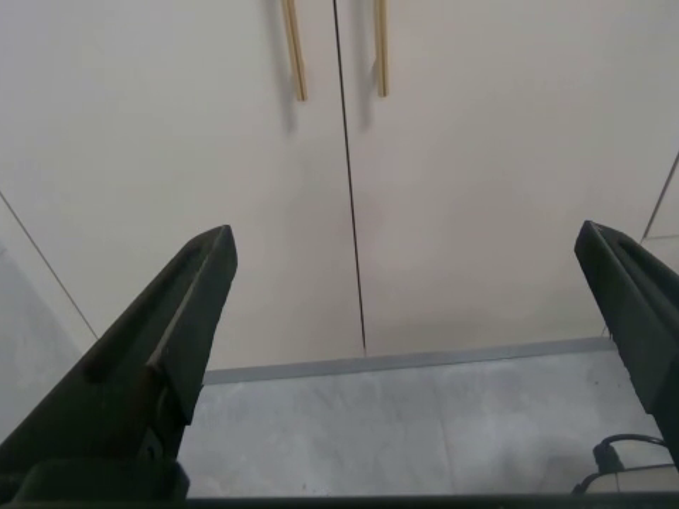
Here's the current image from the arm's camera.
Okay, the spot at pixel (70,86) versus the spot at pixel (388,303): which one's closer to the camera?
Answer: Between the spot at pixel (70,86) and the spot at pixel (388,303), the one that comes first in depth is the spot at pixel (70,86).
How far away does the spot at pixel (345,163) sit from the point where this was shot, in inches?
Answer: The spot at pixel (345,163) appears at a camera distance of 21.0 inches.
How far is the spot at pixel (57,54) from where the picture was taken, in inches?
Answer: The spot at pixel (57,54) is at a depth of 18.0 inches.
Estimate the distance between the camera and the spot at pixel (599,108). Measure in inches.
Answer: Measured from the camera, the spot at pixel (599,108) is 19.4 inches away.
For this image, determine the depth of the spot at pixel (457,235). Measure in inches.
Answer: Measured from the camera, the spot at pixel (457,235) is 23.8 inches away.
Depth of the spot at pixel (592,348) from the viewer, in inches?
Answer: The spot at pixel (592,348) lies at roughly 33.6 inches from the camera.
